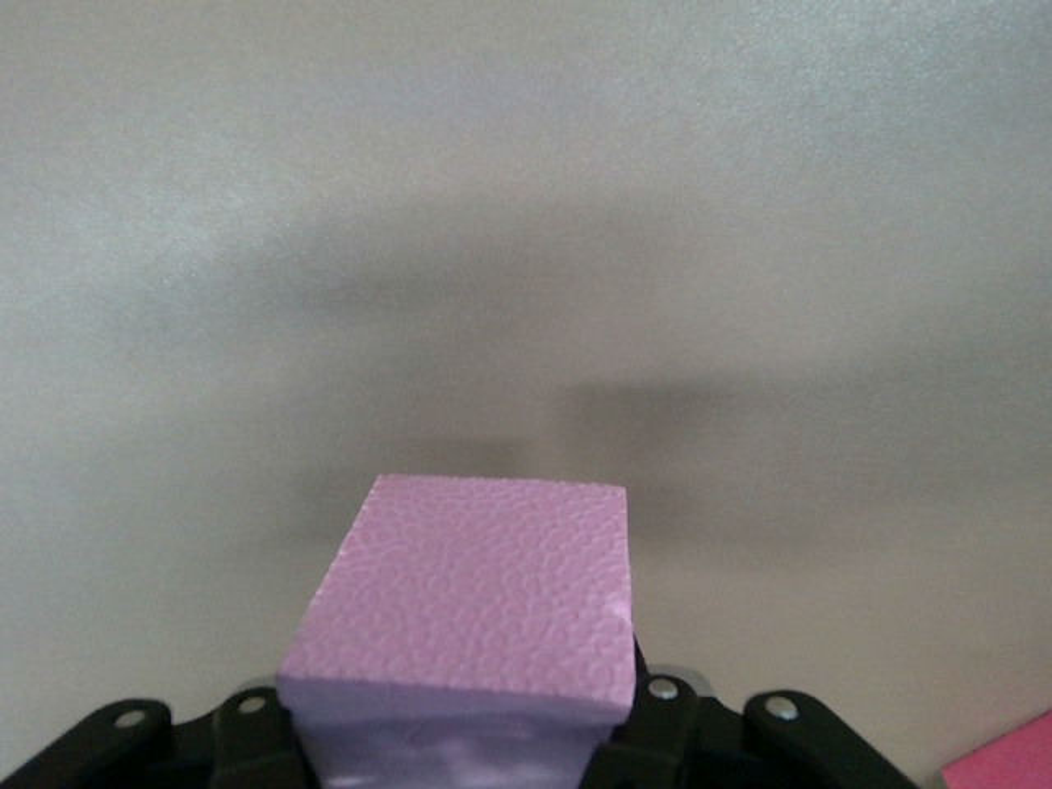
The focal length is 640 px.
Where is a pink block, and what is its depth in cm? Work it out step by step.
Location: (462, 656)
Edges: (298, 632), (632, 632)
Size in the image = 632 - 298 = 334 px
Physical size: about 6.0 cm
Distance = focal length * physical size / size in the image = 640 * 6.0 / 334 = 11.5 cm
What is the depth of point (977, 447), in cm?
20.1
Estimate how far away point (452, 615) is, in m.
0.117
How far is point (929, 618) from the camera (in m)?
0.224
